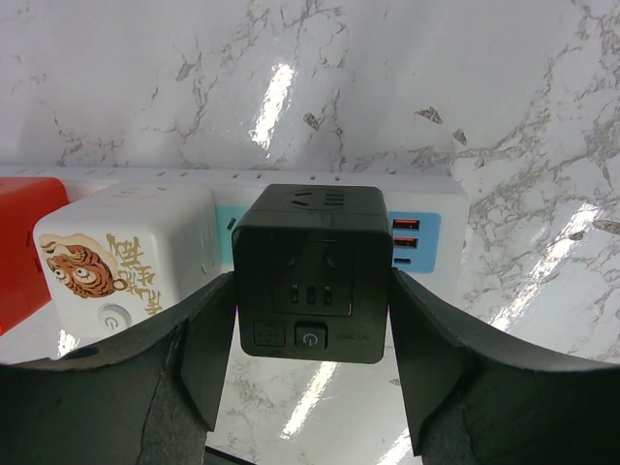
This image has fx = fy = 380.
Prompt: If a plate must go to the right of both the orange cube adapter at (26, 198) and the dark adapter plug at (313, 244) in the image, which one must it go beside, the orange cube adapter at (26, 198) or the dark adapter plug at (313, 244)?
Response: the dark adapter plug

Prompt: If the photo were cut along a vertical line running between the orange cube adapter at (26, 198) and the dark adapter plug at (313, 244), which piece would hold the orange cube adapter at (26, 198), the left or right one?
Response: left

